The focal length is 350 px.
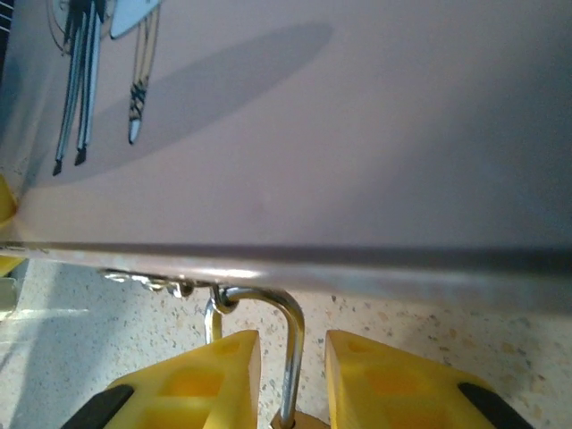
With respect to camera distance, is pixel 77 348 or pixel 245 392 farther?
pixel 77 348

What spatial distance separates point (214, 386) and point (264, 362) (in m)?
0.077

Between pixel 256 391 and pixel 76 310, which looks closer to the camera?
pixel 256 391

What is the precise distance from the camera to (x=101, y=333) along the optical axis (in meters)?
0.247

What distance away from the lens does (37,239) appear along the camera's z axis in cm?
8.4

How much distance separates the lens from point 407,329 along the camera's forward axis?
106mm

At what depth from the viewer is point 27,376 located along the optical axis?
346 mm

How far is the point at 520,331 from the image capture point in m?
0.088

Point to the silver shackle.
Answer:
(288, 349)

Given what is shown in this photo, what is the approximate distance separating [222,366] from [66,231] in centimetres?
4.4

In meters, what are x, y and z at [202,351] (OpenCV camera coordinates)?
(-0.019, 0.030, 0.078)

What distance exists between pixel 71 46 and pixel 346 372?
10.2 centimetres

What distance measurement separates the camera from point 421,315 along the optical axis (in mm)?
104

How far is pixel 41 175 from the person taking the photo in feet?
0.308

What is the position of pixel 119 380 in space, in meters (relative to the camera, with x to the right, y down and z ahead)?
(-0.033, 0.031, 0.067)

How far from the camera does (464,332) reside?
0.315ft

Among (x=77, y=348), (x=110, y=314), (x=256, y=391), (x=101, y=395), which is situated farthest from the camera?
(x=77, y=348)
